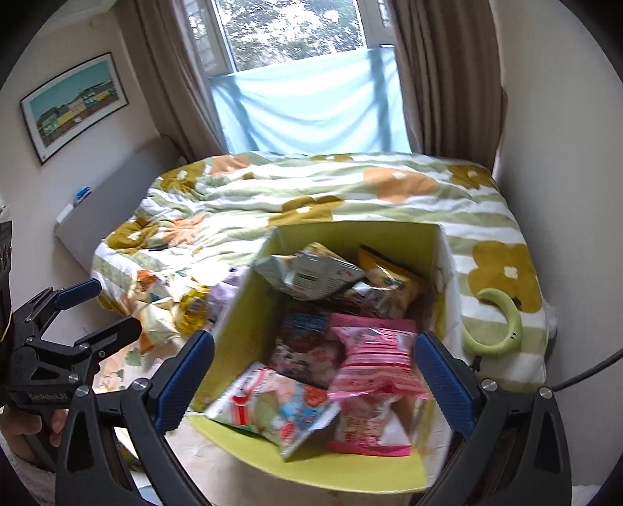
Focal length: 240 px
The depth at the spot at pixel (x=205, y=338) is 10 centimetres.
The depth at the spot at pixel (x=340, y=90) is 115 centimetres.
From the lens, the spot at pixel (x=168, y=341) is about 38 centimetres away.
